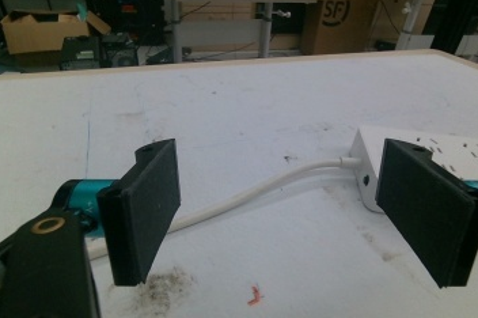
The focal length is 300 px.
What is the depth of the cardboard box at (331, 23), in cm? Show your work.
Real size ≈ 57.6 cm
Edges: (304, 23), (371, 23)
Size in pixels = 371 - 304 = 67 px
Distance from the camera = focal length · real size / size in pixels = 300 · 57.6 / 67 = 257.9 cm
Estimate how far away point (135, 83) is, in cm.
39.0
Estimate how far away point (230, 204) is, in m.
0.220
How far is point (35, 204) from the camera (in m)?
0.210
